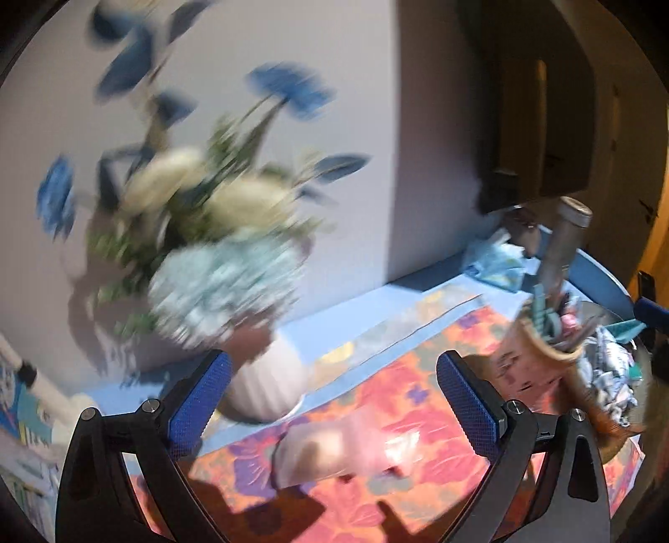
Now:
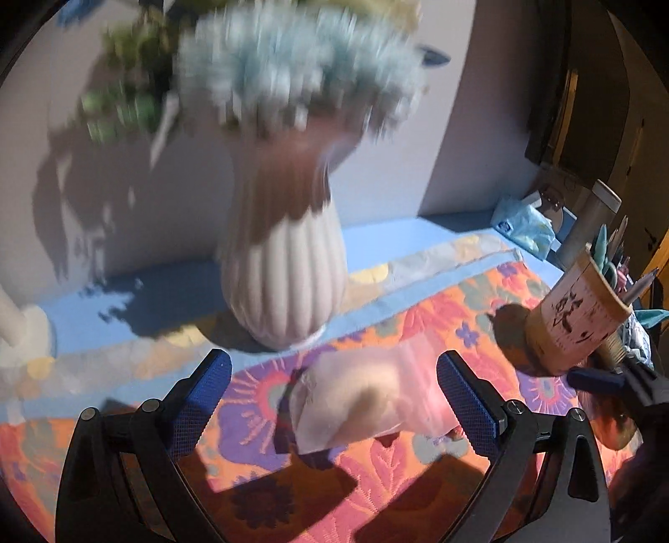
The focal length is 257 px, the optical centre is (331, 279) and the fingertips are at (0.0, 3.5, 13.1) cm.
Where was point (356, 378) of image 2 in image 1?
[317, 438]
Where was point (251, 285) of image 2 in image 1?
[236, 394]
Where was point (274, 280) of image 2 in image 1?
[249, 392]
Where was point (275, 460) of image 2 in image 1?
[270, 493]
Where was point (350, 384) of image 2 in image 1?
[313, 442]
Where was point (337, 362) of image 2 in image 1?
[304, 430]
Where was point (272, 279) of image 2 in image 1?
[248, 392]
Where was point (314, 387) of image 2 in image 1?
[290, 446]
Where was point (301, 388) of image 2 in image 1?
[282, 447]
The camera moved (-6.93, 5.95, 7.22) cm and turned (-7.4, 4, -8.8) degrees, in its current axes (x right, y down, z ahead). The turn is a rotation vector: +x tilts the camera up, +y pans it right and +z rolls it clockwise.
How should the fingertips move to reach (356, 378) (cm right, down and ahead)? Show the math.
Match in image 1: (317, 438)
Lens distortion: too large to triangulate
Estimated depth ≈ 13.9 cm
Right of the camera ≈ 1.4 cm
Down from the camera ≈ 5.7 cm
Offset = (right, down, depth) - fingertips = (1.4, 5.7, 13.9) - (0.0, 3.5, 13.1) = (1.4, 2.2, 0.8) cm
Between the fingers? no
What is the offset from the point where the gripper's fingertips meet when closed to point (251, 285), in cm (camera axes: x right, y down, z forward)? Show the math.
Match in image 1: (236, 394)
Lens distortion: too large to triangulate
Estimated depth ≈ 14.0 cm
Right of the camera ≈ -4.5 cm
Down from the camera ≈ 0.4 cm
Offset = (right, down, depth) - fingertips = (-4.5, 0.4, 14.0) - (0.0, 3.5, 13.1) = (-4.5, -3.1, 0.9) cm
Between the fingers? no
